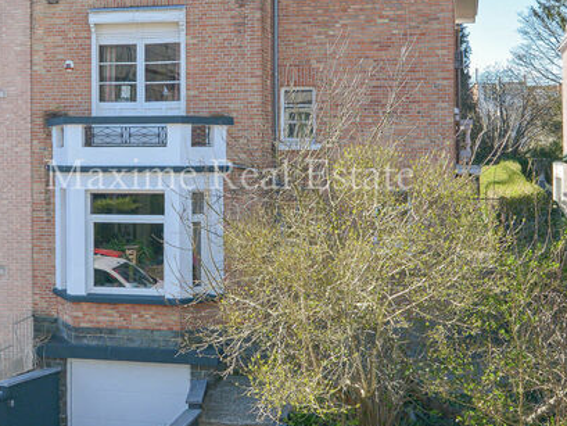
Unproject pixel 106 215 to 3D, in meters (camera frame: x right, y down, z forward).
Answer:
(-3.32, 0.04, 15.72)

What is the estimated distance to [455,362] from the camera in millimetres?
11050

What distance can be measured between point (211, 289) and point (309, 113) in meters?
3.87

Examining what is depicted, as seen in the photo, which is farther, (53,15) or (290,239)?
(53,15)

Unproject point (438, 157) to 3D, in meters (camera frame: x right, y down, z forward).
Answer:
(2.43, -0.89, 13.57)

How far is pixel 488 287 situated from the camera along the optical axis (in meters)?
10.7

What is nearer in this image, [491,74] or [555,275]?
[555,275]

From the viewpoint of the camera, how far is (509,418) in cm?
1055

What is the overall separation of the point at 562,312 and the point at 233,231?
15.0 ft

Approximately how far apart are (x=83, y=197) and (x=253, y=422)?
5259 mm

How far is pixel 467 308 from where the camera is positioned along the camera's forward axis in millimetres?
10830

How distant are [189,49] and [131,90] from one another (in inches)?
56.3

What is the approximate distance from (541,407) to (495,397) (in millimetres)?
593

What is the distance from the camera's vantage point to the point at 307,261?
1089 cm

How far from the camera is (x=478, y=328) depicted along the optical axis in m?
10.9

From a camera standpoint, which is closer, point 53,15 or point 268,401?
point 268,401

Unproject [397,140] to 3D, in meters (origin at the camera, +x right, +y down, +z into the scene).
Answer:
(2.07, -1.34, 15.76)

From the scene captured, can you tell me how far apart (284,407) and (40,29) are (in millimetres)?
8686

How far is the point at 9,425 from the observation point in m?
14.0

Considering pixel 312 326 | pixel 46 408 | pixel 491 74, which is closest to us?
pixel 312 326

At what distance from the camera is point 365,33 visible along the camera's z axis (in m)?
16.0

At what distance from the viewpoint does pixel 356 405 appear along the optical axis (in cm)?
1176

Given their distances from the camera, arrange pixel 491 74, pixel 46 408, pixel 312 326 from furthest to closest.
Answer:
1. pixel 491 74
2. pixel 46 408
3. pixel 312 326
